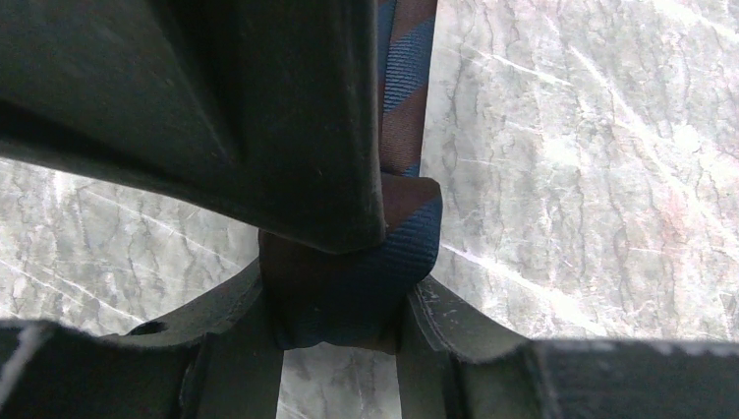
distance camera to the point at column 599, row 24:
0.167 metres
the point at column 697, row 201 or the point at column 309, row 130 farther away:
The point at column 697, row 201
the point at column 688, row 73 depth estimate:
0.166 metres
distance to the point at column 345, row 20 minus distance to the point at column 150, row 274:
-0.104 metres
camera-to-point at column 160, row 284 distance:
0.154 metres
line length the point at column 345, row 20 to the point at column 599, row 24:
0.159 metres
